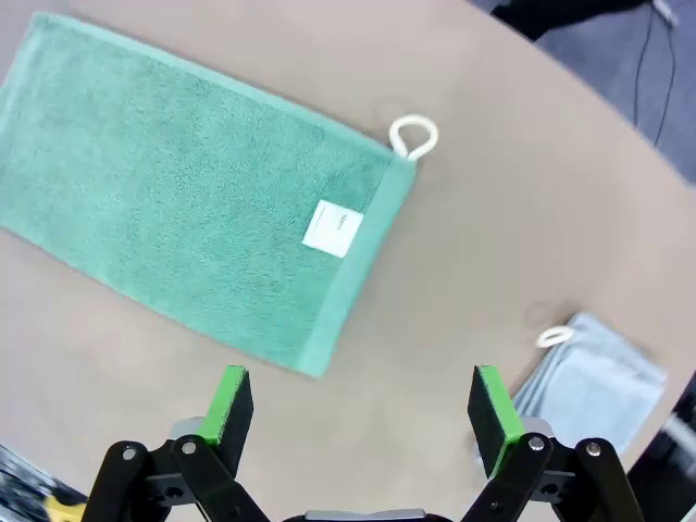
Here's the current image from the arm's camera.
the white label - width: 32 millimetres
viewer distance to the white label: 271 millimetres
camera-to-green towel distance: 256 millimetres
